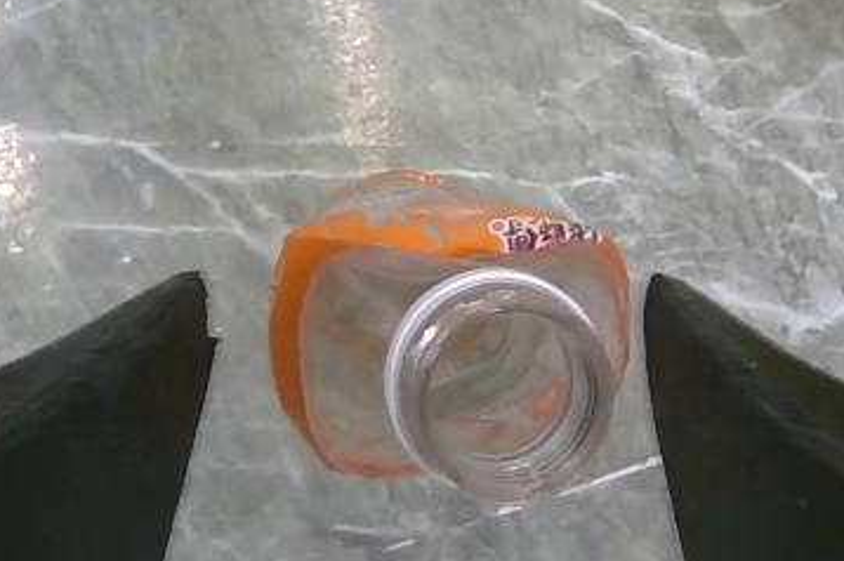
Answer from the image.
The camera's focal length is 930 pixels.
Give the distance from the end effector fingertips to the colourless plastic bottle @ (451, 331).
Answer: 26 millimeters
